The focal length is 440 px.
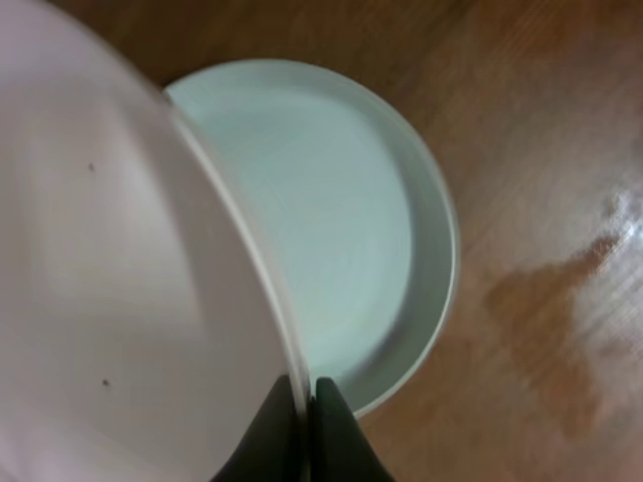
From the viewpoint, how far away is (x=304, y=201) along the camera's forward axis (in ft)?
0.74

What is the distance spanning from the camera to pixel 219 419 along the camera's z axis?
0.12 metres

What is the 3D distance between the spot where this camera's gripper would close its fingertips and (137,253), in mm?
60

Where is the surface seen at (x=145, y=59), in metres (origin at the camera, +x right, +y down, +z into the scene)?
(-0.094, -0.097, 0.227)

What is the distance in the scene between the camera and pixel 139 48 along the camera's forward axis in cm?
22.6

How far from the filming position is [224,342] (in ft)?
0.37

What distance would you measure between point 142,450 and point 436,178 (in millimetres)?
172

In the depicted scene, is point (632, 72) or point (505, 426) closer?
point (632, 72)

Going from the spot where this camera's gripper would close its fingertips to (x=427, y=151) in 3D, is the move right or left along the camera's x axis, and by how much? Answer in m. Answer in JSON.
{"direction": "right", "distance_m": 0.057}

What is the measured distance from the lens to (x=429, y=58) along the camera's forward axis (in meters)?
0.22

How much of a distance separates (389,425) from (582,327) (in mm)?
112

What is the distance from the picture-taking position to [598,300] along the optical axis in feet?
0.73

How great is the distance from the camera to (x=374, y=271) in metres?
0.23

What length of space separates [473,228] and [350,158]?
0.236 ft

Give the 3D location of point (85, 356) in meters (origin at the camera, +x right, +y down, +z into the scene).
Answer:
(-0.074, 0.036, 0.132)

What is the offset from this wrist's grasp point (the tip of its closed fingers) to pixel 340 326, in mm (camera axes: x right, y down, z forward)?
(14, 11, 136)

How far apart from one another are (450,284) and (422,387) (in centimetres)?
5.9

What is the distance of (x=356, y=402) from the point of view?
228 millimetres

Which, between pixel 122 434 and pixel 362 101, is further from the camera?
pixel 362 101

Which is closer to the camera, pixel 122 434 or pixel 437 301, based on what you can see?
pixel 122 434

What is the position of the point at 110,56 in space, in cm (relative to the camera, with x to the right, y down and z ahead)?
(-11.1, -9.7, 22.2)

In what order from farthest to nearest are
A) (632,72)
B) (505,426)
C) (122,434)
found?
1. (505,426)
2. (632,72)
3. (122,434)

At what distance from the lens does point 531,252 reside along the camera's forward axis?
0.22m

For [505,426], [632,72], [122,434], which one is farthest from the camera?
[505,426]

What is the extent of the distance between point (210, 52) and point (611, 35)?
195 millimetres

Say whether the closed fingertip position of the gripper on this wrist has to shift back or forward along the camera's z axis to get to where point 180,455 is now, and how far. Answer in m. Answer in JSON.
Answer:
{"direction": "forward", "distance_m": 0.031}

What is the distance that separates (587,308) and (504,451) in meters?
0.09
